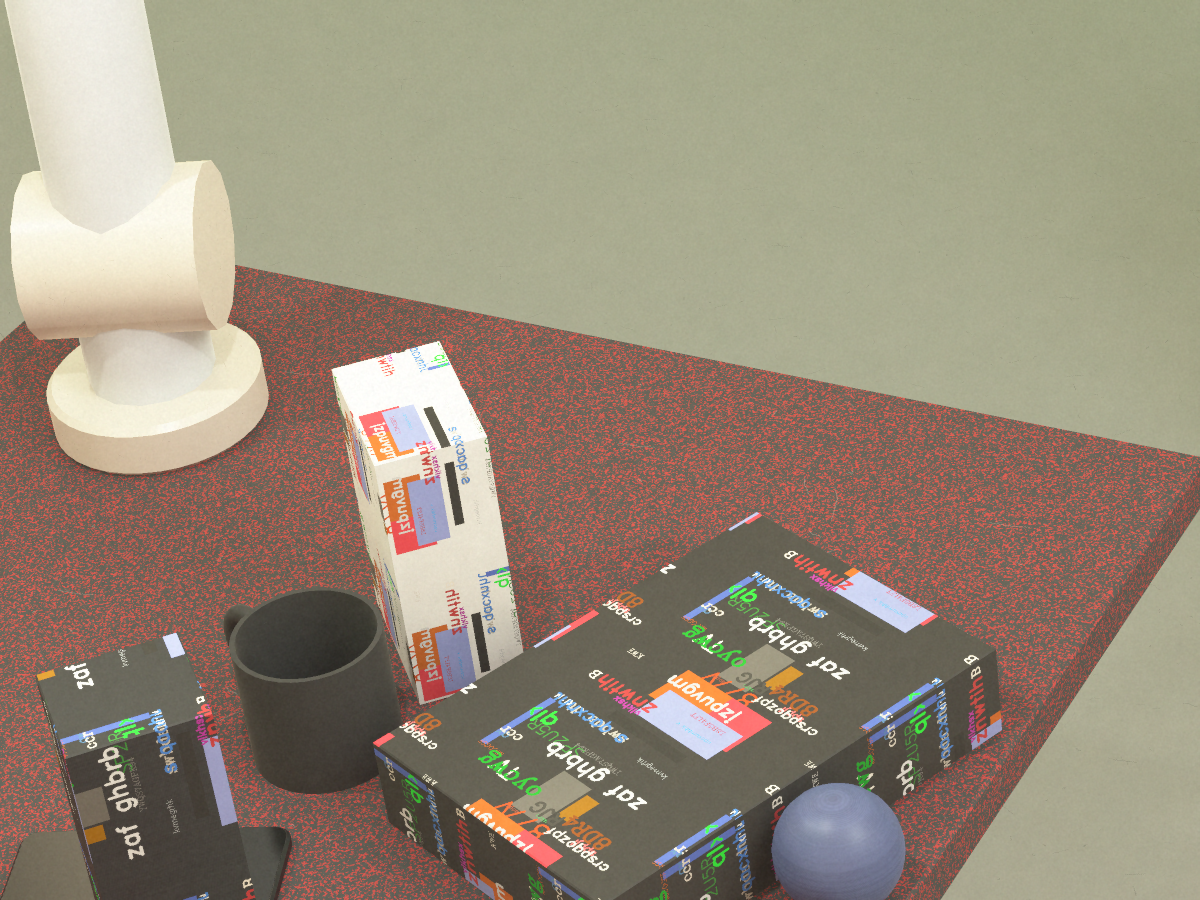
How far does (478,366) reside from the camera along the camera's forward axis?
224.6 cm

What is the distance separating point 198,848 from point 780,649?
1.172 feet

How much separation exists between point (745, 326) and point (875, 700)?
1771 mm

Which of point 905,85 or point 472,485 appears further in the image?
point 905,85

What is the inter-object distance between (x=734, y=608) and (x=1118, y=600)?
0.227 metres

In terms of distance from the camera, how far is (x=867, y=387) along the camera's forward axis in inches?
136.52

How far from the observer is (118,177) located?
2.107 m

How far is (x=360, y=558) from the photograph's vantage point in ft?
6.854

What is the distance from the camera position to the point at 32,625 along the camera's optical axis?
207.4 cm

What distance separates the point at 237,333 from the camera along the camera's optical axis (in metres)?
2.247

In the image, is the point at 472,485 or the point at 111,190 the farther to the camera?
the point at 111,190

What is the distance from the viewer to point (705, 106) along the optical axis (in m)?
3.971

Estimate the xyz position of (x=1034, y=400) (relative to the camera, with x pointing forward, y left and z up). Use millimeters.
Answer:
(3414, -418, 48)

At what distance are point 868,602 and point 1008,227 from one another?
1.828 m

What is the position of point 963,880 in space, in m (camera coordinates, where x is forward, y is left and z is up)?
(2.863, -0.293, -0.347)

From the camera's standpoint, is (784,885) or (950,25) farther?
(950,25)

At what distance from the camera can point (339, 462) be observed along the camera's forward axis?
7.137 ft
